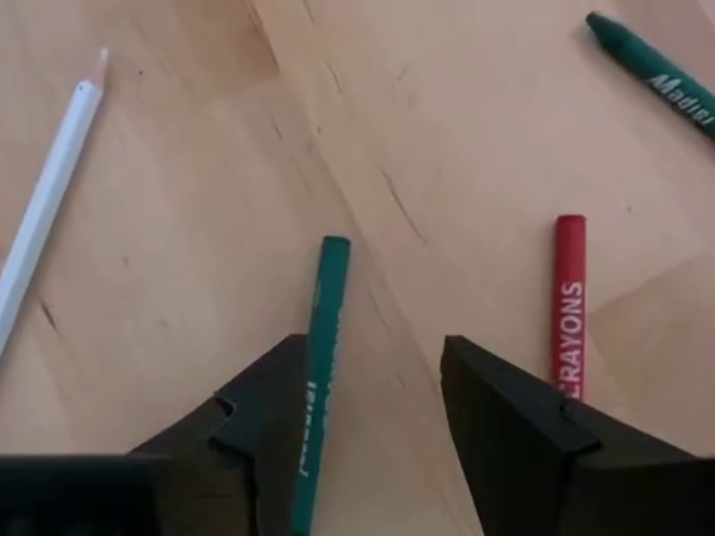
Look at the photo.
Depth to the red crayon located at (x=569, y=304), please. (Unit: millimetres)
The red crayon located at (x=569, y=304) is at a depth of 137 millimetres.

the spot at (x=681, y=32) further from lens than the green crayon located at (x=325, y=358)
Yep

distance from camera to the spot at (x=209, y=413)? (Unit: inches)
The spot at (x=209, y=413) is at a depth of 3 inches.

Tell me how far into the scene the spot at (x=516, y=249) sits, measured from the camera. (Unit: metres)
The spot at (x=516, y=249) appears at a camera distance of 0.14 metres.

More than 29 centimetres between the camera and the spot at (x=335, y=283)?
Nope

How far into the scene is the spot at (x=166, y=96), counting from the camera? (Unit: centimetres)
The depth of the spot at (x=166, y=96) is 14 centimetres.

